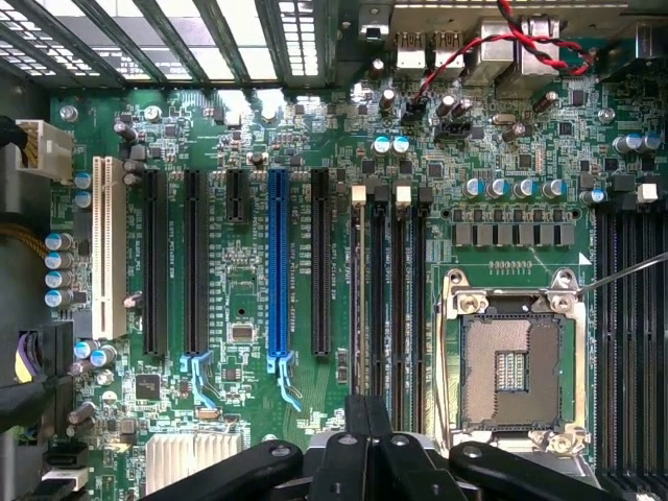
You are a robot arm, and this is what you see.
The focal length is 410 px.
* **range to the bare CPU socket @ 510,359:** 20.5 centimetres.
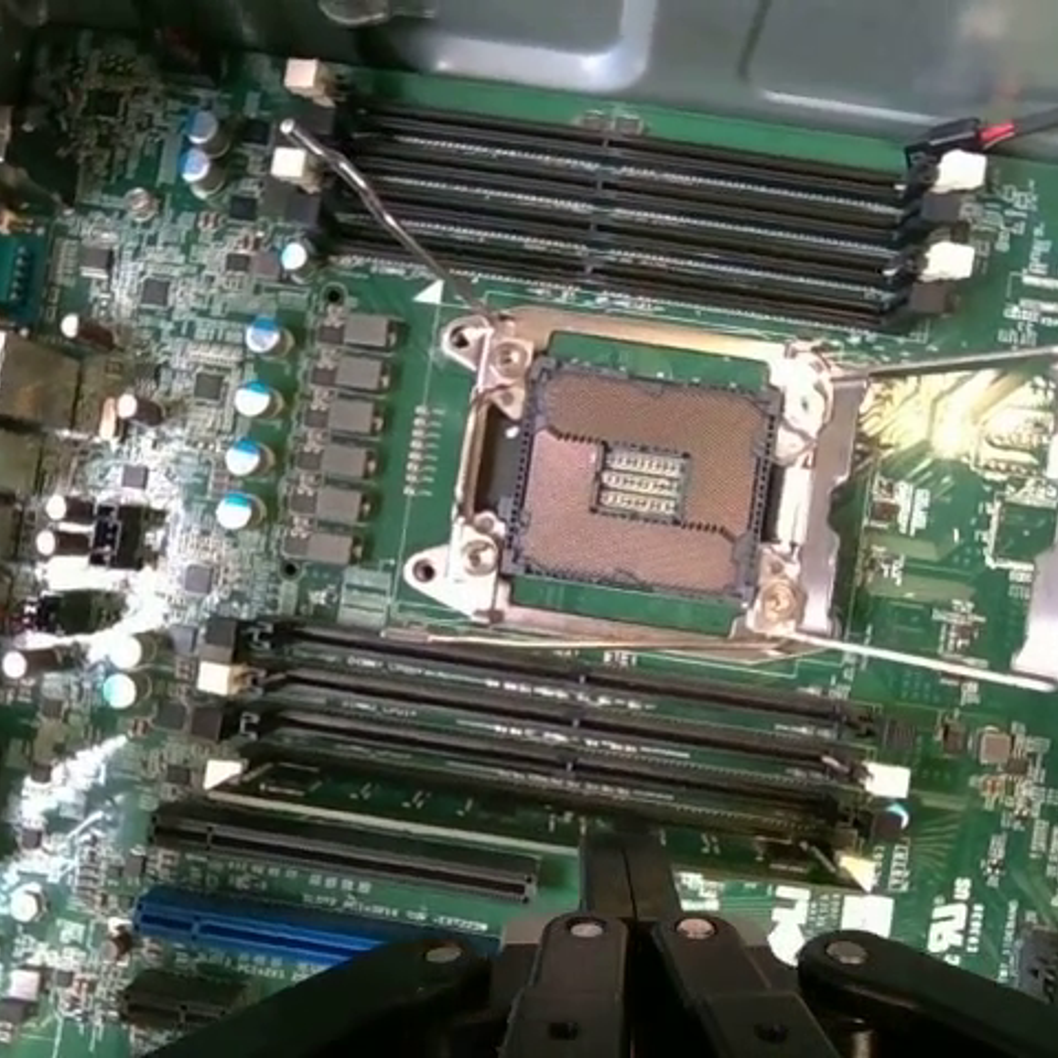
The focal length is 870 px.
* **range to the white end latches @ 884,779:** 18.6 centimetres.
